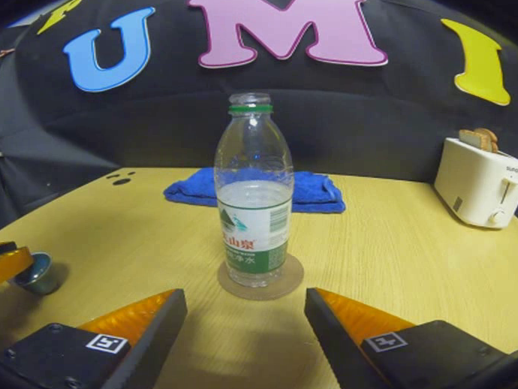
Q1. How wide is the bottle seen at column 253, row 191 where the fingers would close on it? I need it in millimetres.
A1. Around 64 mm across.

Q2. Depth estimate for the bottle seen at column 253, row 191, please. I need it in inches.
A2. 7.1 in.

